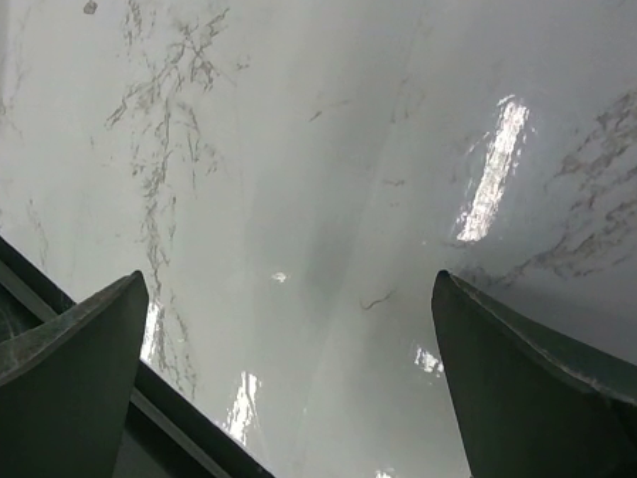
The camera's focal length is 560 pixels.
The surface at (199,48) has a depth from the camera of 0.205m.
The surface at (361,317) has a depth from the camera of 0.172m.
The surface at (230,312) has a depth from the camera of 0.207m.
The surface at (349,329) has a depth from the camera of 0.175m.
The surface at (518,135) has a depth from the camera of 0.139m.
The surface at (370,417) has a depth from the camera of 0.173m.
The range from the camera to the surface at (359,254) is 0.170m.
